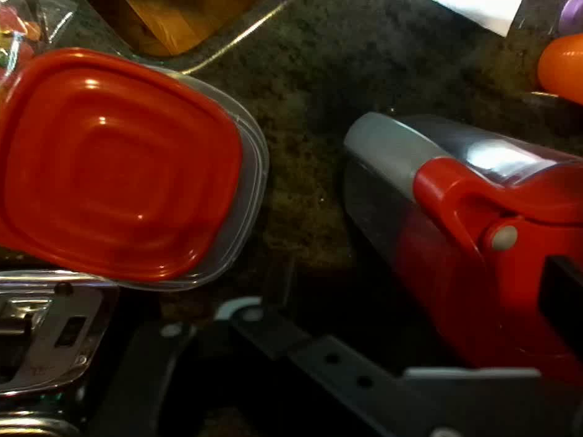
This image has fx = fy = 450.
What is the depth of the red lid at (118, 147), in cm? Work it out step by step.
Real span ≈ 15.3 cm
Edges: (76, 269), (146, 69)
Span in the image = √((146 - 76)² + (269 - 69)²) = 212 px
Distance = focal length · real span / span in the image = 450 · 15.3 / 212 = 32.5 cm
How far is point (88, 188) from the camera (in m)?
0.323
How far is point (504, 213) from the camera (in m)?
0.240
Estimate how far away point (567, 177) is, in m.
0.244
